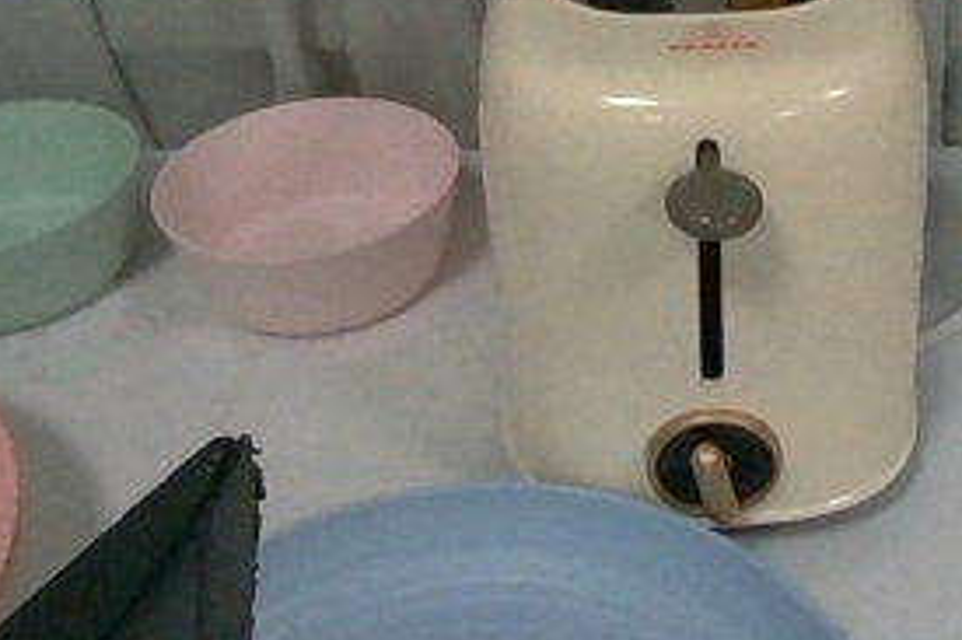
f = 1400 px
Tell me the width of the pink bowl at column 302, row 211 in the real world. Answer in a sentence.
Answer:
Edge to edge, the pink bowl at column 302, row 211 spans 11.1cm.
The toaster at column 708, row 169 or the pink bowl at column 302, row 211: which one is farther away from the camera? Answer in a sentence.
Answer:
Seen from the camera, of the toaster at column 708, row 169 and the pink bowl at column 302, row 211 the further one is the pink bowl.
